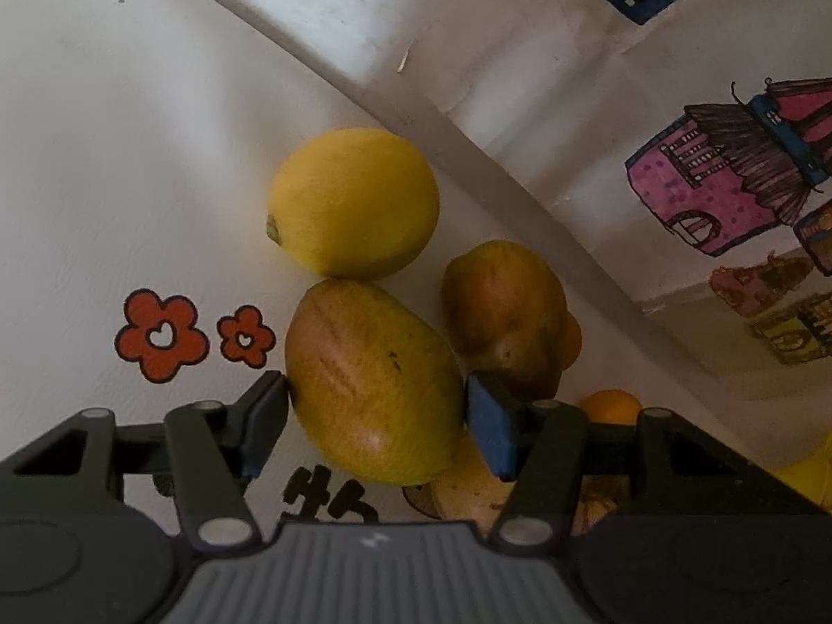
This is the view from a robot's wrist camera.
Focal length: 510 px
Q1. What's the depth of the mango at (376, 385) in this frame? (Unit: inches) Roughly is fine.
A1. Around 5 in

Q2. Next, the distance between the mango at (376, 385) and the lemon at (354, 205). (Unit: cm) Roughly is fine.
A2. Around 6 cm

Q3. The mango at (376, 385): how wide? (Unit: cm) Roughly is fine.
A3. Around 6 cm

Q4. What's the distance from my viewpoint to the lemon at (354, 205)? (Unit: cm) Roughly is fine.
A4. Around 16 cm

